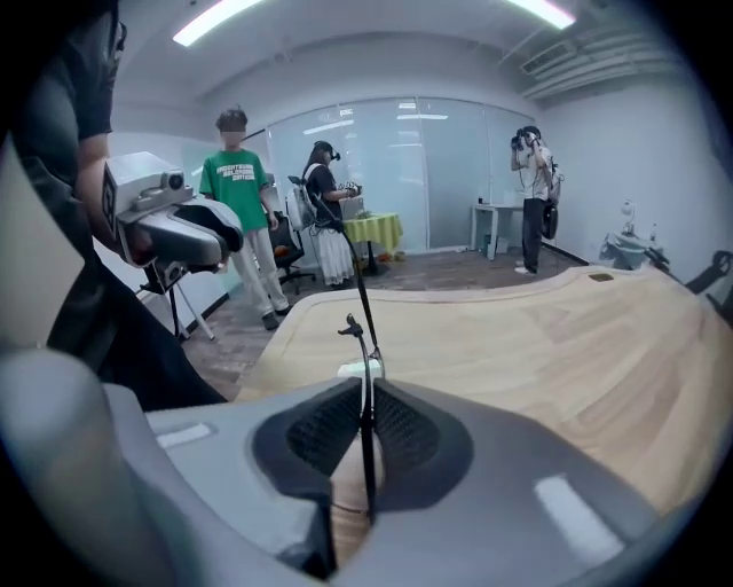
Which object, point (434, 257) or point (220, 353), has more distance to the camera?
point (434, 257)

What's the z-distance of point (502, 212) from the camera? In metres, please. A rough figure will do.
2.2 m

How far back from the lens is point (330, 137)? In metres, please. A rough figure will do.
2.0 m

